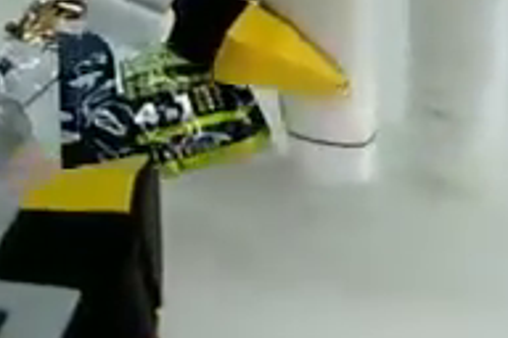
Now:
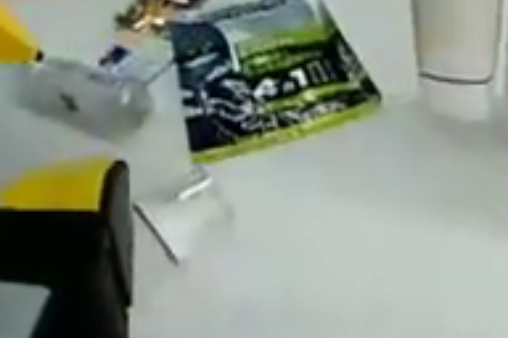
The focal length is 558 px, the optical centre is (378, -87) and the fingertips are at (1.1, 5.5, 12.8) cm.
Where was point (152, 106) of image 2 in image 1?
[28, 130]
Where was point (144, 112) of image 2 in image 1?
[19, 136]
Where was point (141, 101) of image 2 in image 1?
[17, 124]
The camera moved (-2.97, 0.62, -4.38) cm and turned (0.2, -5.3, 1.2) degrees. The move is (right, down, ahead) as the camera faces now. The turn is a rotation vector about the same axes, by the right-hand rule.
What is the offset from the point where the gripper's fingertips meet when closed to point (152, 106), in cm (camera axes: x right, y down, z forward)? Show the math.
In image 1: (28, 130)
Lens distortion: too large to triangulate
Depth by eye ~ 31.5 cm
Right of the camera ~ -14.2 cm
Down from the camera ~ 12.2 cm
From the fingertips = (right, down, depth) - fingertips = (-14.2, 12.2, 31.5) - (1.1, 5.5, 12.8) = (-15.3, 6.7, 18.7) cm
Between the fingers? no
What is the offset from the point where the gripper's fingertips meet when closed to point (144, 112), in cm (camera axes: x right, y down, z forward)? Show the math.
In image 1: (19, 136)
Lens distortion: too large to triangulate
Depth by eye ~ 30.7 cm
Right of the camera ~ -14.5 cm
Down from the camera ~ 12.3 cm
From the fingertips = (right, down, depth) - fingertips = (-14.5, 12.3, 30.7) - (1.1, 5.5, 12.8) = (-15.6, 6.8, 17.9) cm
Between the fingers? no
